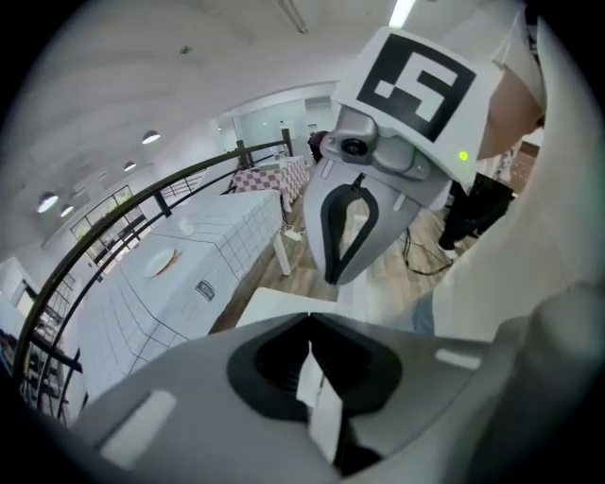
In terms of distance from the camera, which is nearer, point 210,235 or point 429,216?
point 210,235

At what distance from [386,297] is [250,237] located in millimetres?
1013

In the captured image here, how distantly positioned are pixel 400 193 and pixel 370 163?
0.102ft

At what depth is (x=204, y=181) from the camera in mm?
2309

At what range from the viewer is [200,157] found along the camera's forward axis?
3.30 m

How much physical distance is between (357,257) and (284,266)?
3.605ft

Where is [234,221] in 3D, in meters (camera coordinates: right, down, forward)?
(-0.293, -0.084, 0.552)

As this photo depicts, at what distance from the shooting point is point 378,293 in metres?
0.99

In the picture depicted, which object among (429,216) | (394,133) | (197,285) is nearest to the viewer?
(394,133)

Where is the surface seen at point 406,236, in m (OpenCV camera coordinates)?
(1.137, -0.058, 1.411)

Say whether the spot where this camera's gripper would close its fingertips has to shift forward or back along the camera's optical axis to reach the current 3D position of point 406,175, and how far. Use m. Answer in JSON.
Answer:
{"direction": "back", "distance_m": 0.031}

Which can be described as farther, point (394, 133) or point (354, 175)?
point (354, 175)

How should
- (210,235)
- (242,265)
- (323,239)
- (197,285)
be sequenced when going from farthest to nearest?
(242,265) → (210,235) → (197,285) → (323,239)

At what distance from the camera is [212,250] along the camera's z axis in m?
0.44

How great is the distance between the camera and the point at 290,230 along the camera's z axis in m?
1.71

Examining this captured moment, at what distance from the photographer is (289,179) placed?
157.3 cm

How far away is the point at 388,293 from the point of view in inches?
38.21

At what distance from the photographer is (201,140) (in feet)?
10.00

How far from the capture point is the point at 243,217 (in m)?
0.58

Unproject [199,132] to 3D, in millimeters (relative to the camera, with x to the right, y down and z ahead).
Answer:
(-3006, -3111, 2906)

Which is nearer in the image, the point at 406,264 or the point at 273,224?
the point at 273,224

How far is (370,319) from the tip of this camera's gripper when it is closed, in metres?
0.98

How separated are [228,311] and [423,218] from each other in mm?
2490

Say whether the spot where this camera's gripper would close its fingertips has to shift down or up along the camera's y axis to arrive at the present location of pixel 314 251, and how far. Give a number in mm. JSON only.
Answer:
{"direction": "up", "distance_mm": 44}

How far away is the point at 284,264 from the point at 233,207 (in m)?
0.63

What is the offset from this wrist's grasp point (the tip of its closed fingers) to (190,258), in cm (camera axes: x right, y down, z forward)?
(-39.6, 0.3, 29.3)

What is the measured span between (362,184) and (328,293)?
3.466 ft
